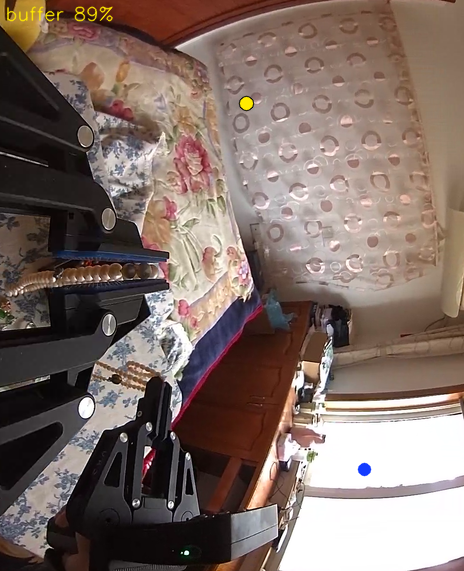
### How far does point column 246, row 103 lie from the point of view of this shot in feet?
5.6

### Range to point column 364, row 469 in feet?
4.3

